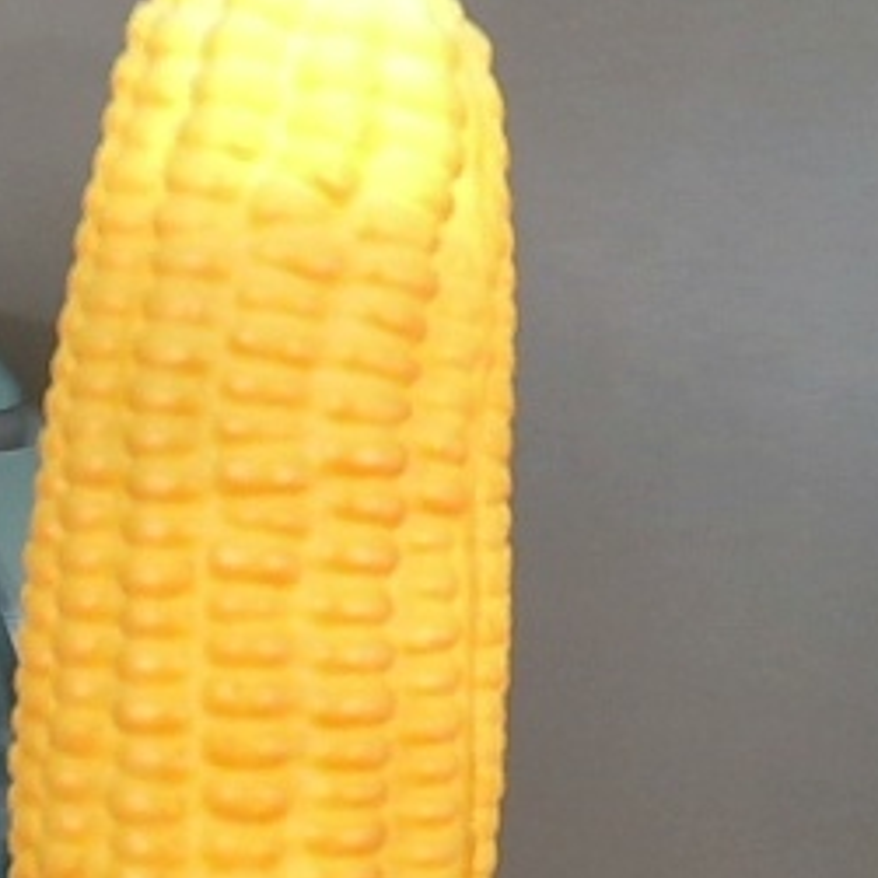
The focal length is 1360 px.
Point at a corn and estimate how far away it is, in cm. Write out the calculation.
Position in the image: (260, 690)
Edges: (41, 490), (506, 514)
Apparent span = √((506 − 41)² + (514 − 490)²) = 466 px
Actual span ≈ 4.2 cm
Depth = focal length × actual span / apparent span = 1360 × 4.2 / 466 = 12.3 cm
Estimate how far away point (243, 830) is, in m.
0.114
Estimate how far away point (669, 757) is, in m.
0.461
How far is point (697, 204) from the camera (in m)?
0.437
